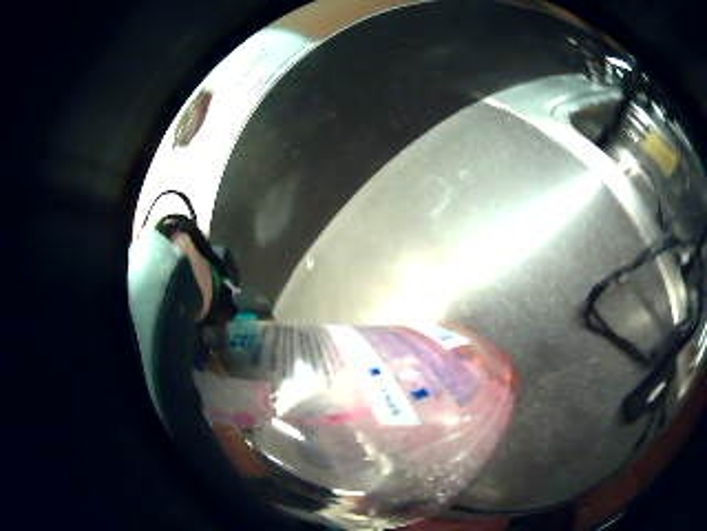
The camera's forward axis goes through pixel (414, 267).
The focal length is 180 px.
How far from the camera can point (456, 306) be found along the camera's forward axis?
17.8cm

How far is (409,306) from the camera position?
20.2 cm

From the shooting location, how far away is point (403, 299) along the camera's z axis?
8.16 inches

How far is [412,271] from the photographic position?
0.209m

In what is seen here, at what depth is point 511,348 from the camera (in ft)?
0.478

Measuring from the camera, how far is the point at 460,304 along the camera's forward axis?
17.6 cm

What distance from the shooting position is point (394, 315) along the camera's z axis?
210 mm

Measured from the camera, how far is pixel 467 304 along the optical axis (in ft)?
0.567

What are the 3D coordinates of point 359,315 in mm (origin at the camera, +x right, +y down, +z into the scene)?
(-76, 65, 236)

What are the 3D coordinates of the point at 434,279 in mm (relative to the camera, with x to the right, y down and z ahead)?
(21, 13, 193)

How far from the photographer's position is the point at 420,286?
0.654ft

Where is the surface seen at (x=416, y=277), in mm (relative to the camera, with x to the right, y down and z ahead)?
(2, 11, 204)
